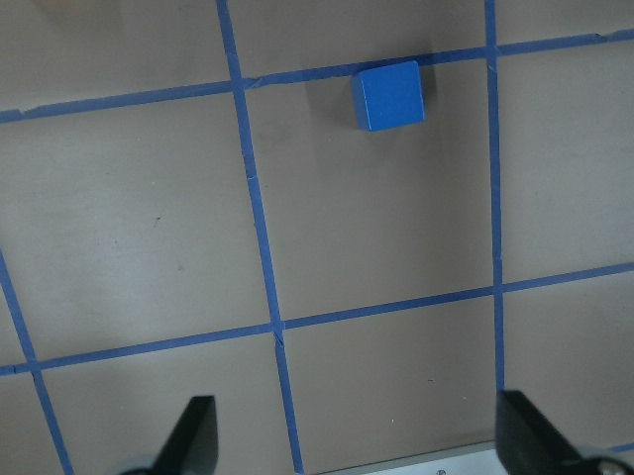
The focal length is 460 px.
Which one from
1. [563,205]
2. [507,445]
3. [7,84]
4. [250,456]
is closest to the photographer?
[507,445]

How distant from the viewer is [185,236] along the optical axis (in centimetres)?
44.5

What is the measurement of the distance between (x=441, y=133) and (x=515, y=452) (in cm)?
36.0

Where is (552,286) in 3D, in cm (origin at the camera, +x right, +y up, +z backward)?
(25.5, -5.2, -50.1)

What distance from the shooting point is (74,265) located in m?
0.440

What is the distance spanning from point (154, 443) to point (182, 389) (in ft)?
0.245

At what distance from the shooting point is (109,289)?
1.477 feet

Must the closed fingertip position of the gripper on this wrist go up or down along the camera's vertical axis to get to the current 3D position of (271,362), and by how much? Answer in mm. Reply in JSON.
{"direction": "down", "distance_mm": 74}

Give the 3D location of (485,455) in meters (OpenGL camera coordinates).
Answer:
(0.195, -0.253, -0.534)

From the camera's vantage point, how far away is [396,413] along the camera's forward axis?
20.61 inches

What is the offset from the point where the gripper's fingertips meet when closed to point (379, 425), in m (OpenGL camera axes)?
(0.058, -0.155, -0.365)

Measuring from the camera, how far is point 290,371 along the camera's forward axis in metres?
0.495

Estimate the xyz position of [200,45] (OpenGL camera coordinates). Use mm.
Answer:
(-104, 171, -403)

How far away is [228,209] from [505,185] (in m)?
0.279

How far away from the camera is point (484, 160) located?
18.00 inches

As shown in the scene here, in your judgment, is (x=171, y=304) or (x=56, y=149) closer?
(x=56, y=149)

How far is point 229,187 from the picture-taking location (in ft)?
1.435

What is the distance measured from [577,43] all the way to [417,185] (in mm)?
201

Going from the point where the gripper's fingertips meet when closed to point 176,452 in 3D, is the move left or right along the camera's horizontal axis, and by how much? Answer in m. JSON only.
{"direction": "left", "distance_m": 0.047}

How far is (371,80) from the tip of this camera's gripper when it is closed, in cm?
29.4

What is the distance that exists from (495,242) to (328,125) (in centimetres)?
21.4

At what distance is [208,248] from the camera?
45.0 cm

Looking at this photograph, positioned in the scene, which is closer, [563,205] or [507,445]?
[507,445]

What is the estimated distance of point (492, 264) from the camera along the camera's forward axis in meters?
0.487

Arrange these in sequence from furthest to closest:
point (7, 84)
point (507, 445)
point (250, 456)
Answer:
point (250, 456) > point (7, 84) > point (507, 445)

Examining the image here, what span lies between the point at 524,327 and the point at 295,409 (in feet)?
0.886

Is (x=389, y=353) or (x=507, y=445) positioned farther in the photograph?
(x=389, y=353)
